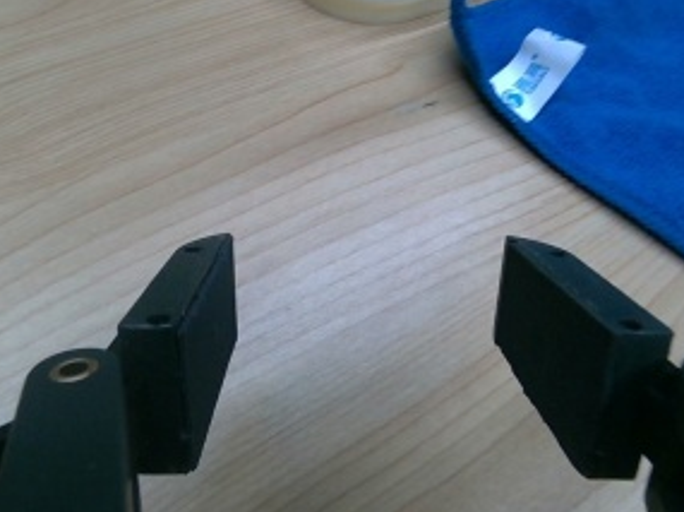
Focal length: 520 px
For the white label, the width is 2 cm.
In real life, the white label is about 3 cm long.
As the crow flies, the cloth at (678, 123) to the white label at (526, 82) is 6 cm.
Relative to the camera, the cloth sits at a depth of 18 cm.
